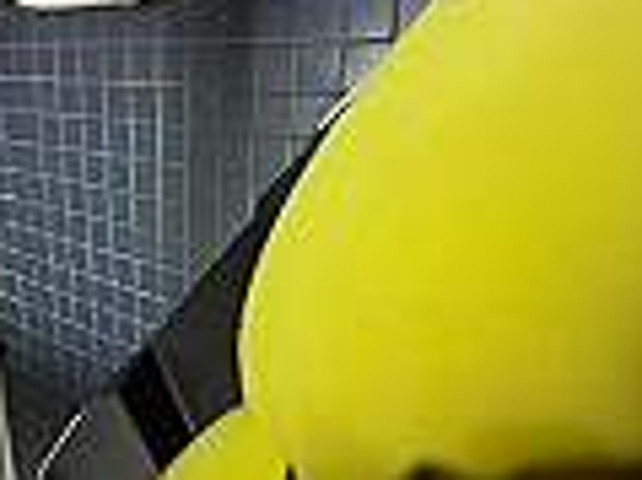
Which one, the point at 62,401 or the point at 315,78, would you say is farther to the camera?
the point at 62,401

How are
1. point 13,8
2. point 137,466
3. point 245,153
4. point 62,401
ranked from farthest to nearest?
point 62,401
point 13,8
point 245,153
point 137,466

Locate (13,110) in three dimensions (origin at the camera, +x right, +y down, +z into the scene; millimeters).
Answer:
(-530, -224, 766)

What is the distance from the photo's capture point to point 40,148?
753mm

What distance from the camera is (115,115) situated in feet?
2.18

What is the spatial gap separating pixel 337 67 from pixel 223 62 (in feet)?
0.50

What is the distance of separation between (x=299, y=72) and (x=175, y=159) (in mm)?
218

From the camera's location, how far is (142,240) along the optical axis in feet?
2.28

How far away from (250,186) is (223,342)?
28.4cm

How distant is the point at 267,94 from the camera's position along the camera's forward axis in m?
0.55

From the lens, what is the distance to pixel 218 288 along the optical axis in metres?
0.35

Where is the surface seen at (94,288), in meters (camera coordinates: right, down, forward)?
(-0.385, 0.083, 0.768)

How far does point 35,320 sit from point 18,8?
0.56 metres

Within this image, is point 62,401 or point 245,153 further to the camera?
point 62,401

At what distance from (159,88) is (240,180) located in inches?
6.86

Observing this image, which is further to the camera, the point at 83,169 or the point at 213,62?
the point at 83,169

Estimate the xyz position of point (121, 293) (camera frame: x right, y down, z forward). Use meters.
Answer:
(-0.326, 0.088, 0.742)

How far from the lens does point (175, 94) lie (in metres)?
0.61

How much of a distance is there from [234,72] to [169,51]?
108mm

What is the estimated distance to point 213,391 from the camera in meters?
0.36

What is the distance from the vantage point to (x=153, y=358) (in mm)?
397

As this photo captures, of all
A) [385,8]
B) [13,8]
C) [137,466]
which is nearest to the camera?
[137,466]

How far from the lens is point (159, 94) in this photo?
621 mm
